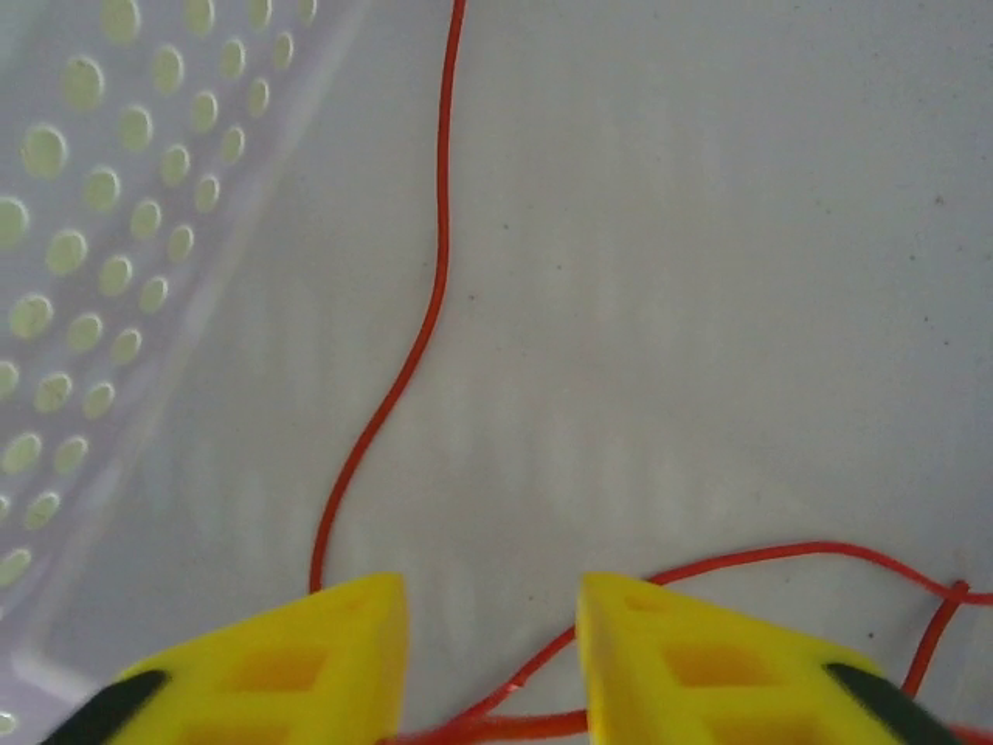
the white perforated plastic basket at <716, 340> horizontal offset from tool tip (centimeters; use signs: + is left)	-6.4
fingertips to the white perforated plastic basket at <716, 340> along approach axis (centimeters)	8.9
